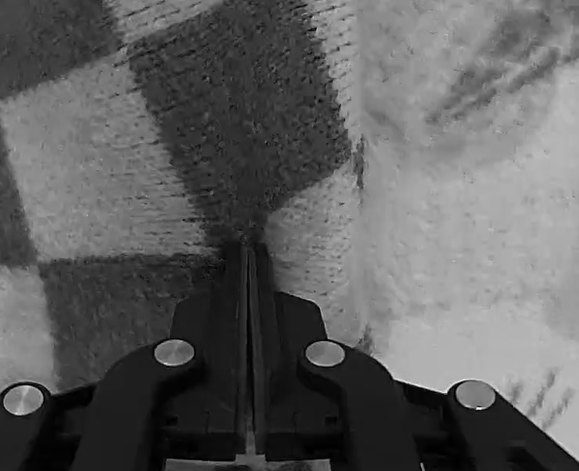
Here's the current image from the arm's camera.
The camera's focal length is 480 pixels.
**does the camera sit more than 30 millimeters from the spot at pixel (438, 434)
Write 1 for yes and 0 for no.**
1

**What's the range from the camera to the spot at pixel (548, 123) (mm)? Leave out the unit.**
132

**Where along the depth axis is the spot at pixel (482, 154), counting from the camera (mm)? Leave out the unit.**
135

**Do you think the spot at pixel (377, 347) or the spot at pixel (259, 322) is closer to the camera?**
spot at pixel (259, 322)

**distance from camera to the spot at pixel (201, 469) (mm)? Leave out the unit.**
118

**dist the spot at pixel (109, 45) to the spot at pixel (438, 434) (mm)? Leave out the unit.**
110

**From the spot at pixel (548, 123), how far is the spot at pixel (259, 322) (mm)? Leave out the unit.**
107

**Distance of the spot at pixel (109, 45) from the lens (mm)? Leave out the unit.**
105

